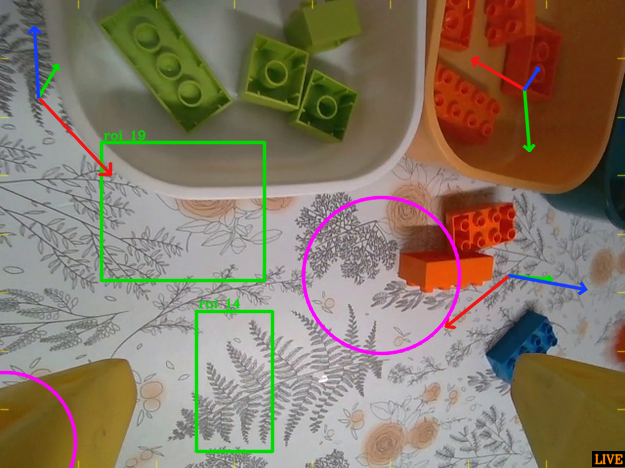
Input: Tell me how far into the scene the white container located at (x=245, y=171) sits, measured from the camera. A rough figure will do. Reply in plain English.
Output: I'd estimate 224 mm.
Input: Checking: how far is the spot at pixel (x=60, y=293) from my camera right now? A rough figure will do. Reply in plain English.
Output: Its depth is about 203 mm.
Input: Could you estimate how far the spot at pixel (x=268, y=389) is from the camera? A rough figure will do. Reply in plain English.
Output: About 262 mm.
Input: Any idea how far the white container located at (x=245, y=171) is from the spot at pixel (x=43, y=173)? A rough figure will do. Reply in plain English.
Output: Somewhere around 103 mm.
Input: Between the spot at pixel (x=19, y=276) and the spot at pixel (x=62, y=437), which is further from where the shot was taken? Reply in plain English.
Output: Farther: the spot at pixel (x=19, y=276)
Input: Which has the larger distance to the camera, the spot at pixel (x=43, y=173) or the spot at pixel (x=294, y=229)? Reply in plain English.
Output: The spot at pixel (x=294, y=229) sits farther back.
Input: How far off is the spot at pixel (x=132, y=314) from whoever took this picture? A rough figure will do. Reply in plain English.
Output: The spot at pixel (x=132, y=314) sits about 219 mm away.
